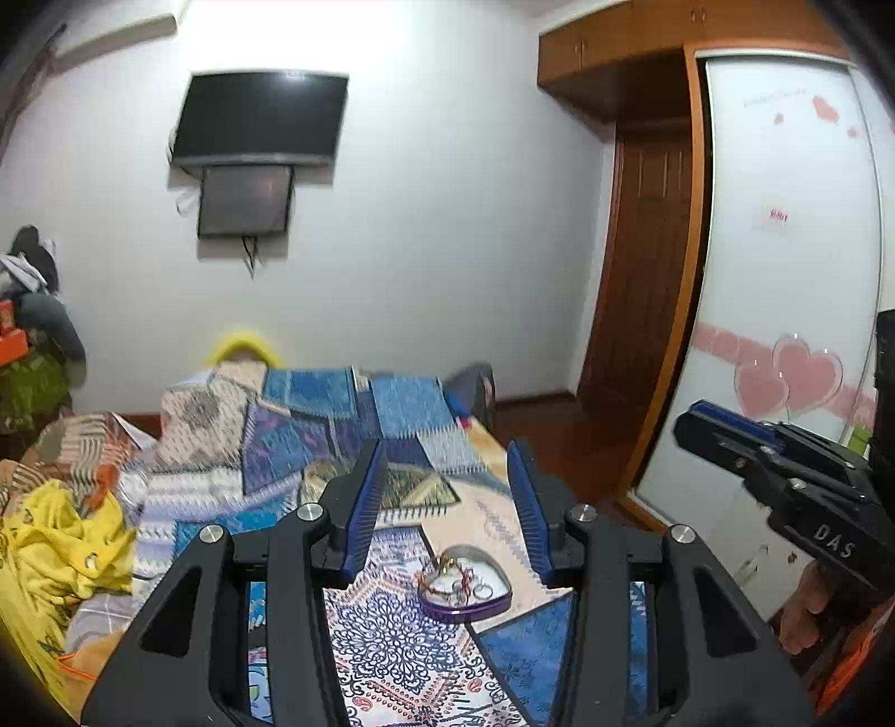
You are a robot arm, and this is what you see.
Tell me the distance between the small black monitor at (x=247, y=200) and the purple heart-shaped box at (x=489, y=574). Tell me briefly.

Roughly 56.3 inches in a straight line.

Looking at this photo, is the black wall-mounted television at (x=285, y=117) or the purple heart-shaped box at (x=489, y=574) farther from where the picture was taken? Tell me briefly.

I think the black wall-mounted television.

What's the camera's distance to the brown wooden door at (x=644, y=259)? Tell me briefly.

Around 69.5 inches.

